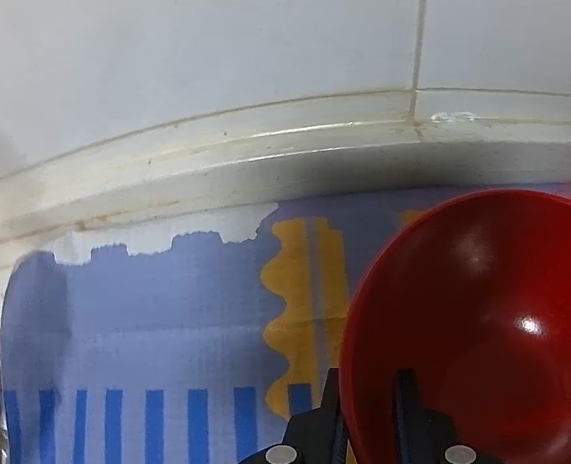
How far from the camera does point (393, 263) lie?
114 mm

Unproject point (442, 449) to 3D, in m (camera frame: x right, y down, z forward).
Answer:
(0.032, 0.047, 0.071)

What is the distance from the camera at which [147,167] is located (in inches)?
7.18

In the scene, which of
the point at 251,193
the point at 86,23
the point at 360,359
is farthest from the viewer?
the point at 251,193

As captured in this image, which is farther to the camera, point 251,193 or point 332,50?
point 251,193

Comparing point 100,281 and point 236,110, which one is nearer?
point 236,110

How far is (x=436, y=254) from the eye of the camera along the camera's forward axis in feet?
0.403

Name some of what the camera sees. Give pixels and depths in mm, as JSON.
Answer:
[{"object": "white tiled wall", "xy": [246, 3], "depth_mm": 127}, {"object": "red bowl", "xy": [523, 357], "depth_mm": 128}, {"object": "patterned cloth", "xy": [149, 357], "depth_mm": 171}]

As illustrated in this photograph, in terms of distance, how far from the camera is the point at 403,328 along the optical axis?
12.3 cm

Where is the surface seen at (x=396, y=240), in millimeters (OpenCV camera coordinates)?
(32, 2, 113)

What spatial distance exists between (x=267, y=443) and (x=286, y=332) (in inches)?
1.88

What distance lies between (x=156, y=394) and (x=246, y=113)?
12.9cm

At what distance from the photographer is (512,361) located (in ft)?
0.421

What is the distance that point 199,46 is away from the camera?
0.141 m

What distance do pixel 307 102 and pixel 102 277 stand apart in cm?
13.2

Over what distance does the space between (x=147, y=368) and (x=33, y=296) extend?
0.076m

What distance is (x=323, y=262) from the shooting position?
175 millimetres

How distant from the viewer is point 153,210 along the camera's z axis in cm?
19.5
